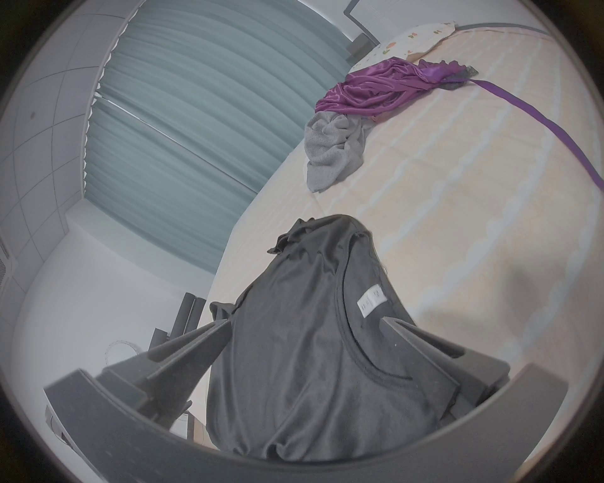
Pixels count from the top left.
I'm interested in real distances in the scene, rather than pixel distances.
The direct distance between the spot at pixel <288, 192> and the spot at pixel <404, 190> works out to 18in.
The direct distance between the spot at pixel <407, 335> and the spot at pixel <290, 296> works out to 8in.
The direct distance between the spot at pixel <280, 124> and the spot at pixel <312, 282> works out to 59in.
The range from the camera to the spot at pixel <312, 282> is 9in.
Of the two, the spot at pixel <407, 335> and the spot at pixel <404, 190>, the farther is the spot at pixel <404, 190>.
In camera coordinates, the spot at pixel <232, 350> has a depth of 13in.
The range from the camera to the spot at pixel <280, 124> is 49in.
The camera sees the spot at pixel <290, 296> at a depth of 10in.
